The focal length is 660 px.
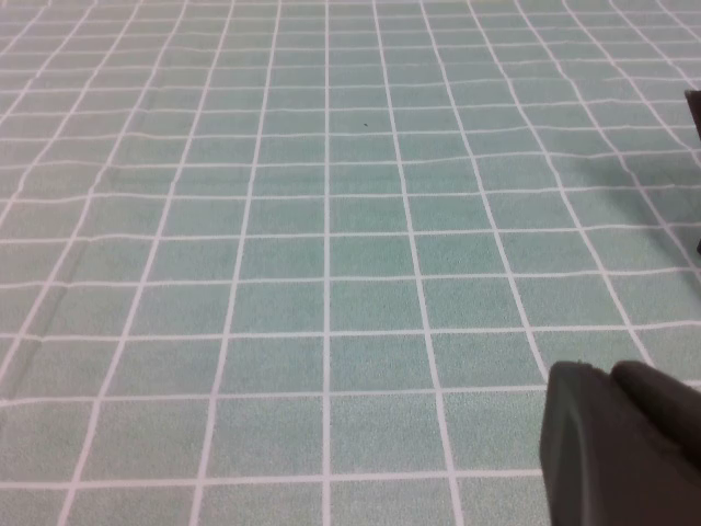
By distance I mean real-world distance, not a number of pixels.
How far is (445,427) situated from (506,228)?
14.8 centimetres

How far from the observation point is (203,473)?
258mm

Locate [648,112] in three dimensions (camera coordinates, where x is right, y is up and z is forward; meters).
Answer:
(0.220, 0.116, 0.484)

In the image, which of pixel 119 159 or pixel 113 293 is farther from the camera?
pixel 119 159

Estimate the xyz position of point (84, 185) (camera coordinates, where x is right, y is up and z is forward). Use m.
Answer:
(-0.165, 0.055, 0.421)

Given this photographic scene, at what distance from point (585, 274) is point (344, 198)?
14.7cm

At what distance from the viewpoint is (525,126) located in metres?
0.474

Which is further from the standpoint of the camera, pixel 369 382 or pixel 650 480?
pixel 369 382

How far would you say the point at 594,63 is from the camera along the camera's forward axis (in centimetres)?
55.5

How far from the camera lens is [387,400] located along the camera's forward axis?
0.284 m

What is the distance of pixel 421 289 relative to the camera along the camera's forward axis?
340 mm

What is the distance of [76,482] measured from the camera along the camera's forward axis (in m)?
0.257

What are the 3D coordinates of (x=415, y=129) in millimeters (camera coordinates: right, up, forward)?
(50, 102, 474)

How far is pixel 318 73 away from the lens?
551 millimetres

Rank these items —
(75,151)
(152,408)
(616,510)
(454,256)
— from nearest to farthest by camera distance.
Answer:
1. (616,510)
2. (152,408)
3. (454,256)
4. (75,151)

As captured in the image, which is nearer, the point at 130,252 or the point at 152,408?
the point at 152,408

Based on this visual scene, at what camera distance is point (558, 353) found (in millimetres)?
303

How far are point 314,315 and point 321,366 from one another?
34mm

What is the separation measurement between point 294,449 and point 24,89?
0.417 metres

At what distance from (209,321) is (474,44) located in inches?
15.66

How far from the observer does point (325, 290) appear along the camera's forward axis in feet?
1.116

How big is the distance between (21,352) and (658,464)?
0.299 meters

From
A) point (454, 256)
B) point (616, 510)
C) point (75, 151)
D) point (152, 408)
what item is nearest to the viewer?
point (616, 510)
